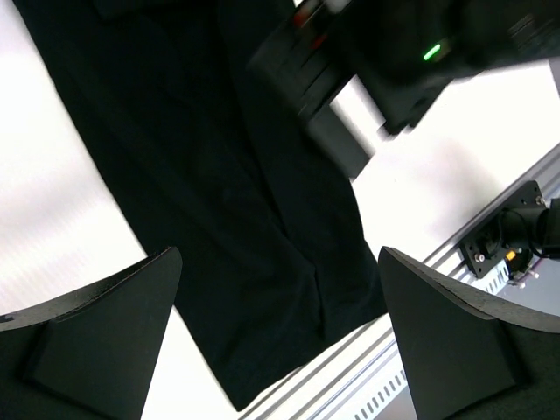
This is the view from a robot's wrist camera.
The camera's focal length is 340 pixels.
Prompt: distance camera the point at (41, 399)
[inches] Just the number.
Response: 2.7

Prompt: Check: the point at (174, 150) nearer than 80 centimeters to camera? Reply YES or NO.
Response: YES

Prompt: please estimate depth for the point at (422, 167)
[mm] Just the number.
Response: 484

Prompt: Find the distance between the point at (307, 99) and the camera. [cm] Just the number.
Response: 19.3

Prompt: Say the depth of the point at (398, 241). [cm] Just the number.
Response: 47.0

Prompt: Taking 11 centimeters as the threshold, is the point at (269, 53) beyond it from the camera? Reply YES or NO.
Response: YES

